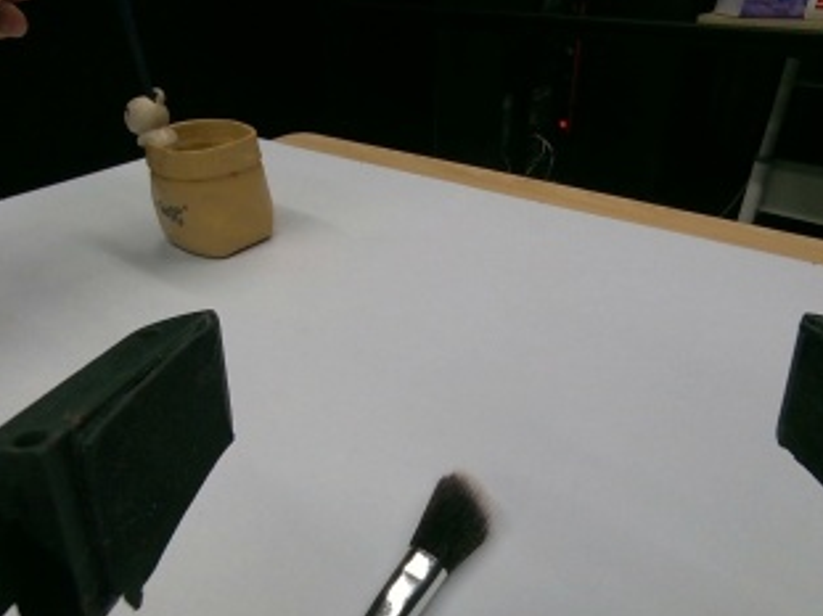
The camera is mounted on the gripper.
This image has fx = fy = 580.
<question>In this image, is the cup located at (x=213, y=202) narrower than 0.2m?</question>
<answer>Yes.</answer>
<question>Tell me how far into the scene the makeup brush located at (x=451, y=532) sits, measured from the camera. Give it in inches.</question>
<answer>Approximately 7.6in.</answer>
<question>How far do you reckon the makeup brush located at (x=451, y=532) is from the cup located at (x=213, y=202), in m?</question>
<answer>Approximately 0.282m.</answer>
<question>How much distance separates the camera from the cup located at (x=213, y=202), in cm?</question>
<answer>Approximately 37.7cm.</answer>
